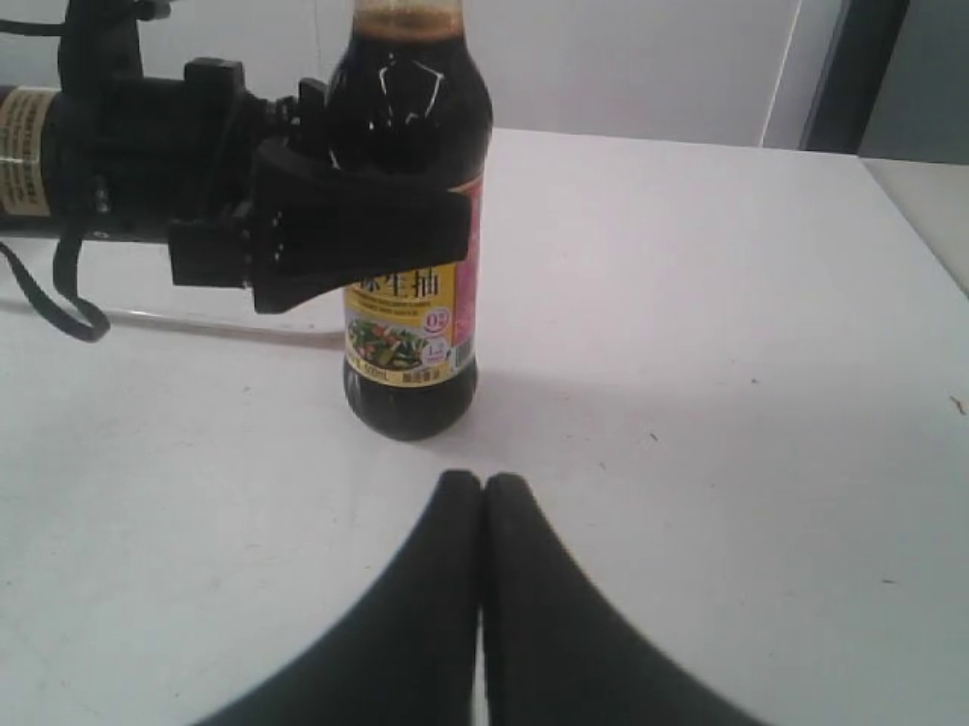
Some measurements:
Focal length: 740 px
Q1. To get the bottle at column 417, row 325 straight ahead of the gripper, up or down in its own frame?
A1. Down.

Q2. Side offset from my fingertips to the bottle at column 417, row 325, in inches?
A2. Left: 0.9 inches.

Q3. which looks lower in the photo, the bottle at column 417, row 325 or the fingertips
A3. The fingertips.

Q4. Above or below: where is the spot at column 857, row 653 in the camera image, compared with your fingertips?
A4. Below.

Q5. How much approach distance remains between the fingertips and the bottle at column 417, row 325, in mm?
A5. 184 millimeters.

